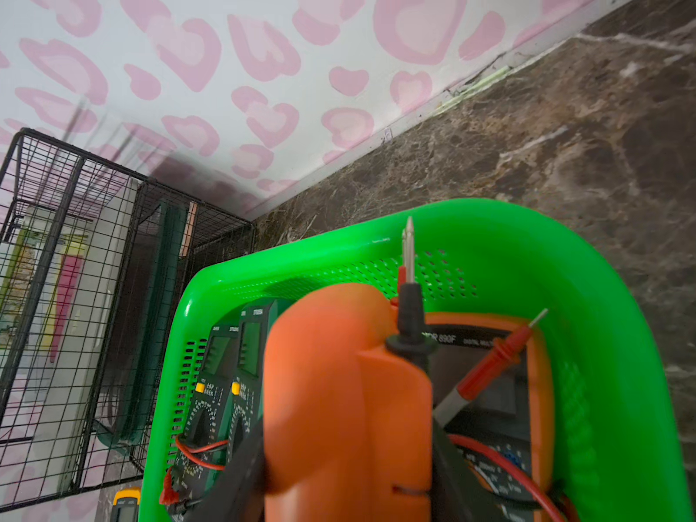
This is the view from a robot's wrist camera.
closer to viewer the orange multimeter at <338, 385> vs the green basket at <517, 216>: the orange multimeter
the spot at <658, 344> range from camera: 15.1 centimetres
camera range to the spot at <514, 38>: 24.5 centimetres
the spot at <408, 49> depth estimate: 25.6 centimetres
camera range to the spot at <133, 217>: 32.1 centimetres
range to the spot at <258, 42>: 24.8 centimetres
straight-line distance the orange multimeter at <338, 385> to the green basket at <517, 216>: 9.5 centimetres
